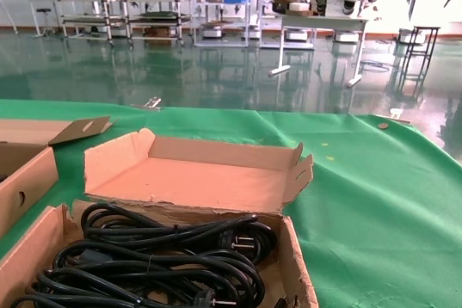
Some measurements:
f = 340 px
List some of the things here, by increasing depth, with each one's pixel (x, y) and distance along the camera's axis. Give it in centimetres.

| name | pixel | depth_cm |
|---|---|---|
| white table | [288, 21] | 319.4 |
| black stool | [427, 53] | 418.7 |

